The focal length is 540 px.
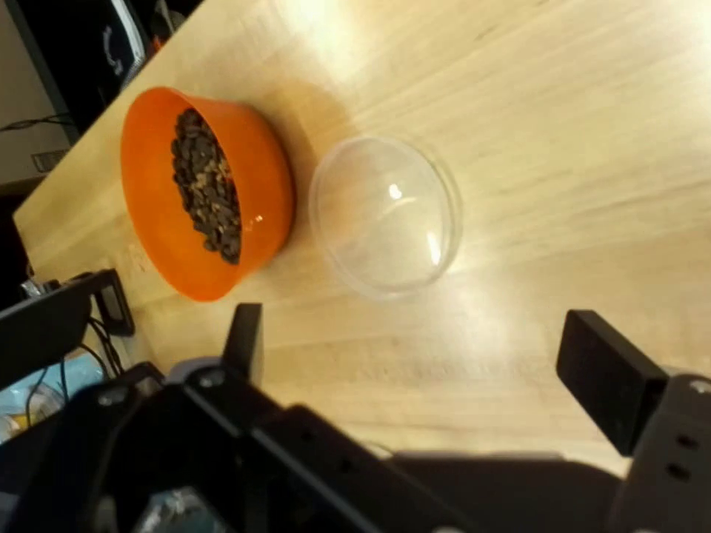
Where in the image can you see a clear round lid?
(386, 215)

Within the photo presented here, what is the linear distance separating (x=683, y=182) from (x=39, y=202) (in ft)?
1.94

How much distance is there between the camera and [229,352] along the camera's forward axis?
0.408ft

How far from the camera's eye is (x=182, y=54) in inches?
12.65

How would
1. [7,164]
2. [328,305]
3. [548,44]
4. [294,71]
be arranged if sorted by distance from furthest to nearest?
[7,164] → [328,305] → [294,71] → [548,44]

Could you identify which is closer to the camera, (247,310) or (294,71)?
(247,310)

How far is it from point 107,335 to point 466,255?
1.344ft

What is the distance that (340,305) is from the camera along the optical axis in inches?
11.92

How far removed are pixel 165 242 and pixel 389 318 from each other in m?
0.14

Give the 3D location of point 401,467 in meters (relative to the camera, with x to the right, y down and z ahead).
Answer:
(0.007, 0.033, 0.091)

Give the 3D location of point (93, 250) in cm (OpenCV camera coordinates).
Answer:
(-24.9, -1.5, 50.0)

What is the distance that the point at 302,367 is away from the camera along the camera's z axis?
34.6 cm

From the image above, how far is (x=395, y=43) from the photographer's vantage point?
0.23 metres

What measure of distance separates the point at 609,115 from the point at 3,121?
1.22 meters

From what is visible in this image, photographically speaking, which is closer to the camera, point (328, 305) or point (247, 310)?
point (247, 310)

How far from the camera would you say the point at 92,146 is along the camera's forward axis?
440 mm

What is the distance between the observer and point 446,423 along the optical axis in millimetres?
280

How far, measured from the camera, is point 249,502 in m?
0.09
